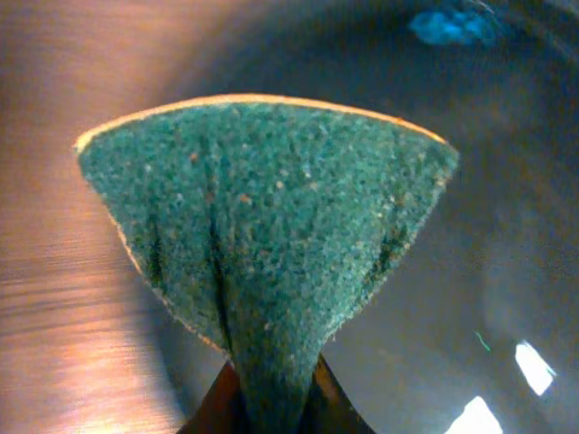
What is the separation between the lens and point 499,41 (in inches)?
9.95

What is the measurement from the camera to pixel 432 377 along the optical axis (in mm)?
250

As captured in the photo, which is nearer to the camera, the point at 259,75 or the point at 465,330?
the point at 259,75

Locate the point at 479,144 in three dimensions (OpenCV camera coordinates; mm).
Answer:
(121, -46, 252)

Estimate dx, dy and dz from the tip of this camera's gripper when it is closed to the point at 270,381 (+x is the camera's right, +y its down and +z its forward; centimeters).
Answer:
(0.0, -0.6, -2.9)

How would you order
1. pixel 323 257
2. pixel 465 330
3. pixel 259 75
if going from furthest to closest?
pixel 465 330 > pixel 259 75 > pixel 323 257

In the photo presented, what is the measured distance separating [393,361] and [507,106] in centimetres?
17.8

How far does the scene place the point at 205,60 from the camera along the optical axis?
0.227 meters

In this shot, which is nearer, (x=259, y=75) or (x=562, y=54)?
(x=259, y=75)

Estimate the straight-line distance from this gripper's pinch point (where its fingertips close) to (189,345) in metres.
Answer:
0.147

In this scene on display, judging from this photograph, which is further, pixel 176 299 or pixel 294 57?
pixel 294 57

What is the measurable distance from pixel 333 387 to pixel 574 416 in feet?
0.950

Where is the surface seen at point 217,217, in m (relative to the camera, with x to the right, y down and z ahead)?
(-0.012, 0.000, 0.066)

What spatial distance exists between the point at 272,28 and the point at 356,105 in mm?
67

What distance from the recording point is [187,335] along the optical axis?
0.737 ft

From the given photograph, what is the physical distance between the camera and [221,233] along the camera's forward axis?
6.6 cm

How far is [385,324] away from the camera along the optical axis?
244 mm

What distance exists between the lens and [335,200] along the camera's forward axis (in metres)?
0.068

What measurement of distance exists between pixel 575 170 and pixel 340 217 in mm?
268

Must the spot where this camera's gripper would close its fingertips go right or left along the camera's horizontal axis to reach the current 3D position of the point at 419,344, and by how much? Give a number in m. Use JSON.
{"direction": "right", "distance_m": 0.085}

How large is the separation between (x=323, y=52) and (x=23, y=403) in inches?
10.47

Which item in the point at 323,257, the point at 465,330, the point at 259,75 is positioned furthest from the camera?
the point at 465,330

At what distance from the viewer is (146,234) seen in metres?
0.068

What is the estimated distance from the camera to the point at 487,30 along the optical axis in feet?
0.824

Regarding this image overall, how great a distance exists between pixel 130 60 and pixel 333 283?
8.18 inches

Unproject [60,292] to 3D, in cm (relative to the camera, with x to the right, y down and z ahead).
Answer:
(-12.9, 4.3, 21.6)

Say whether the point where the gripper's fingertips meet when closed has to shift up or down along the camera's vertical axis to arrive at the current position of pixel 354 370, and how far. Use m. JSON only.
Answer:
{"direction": "down", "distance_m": 0.061}
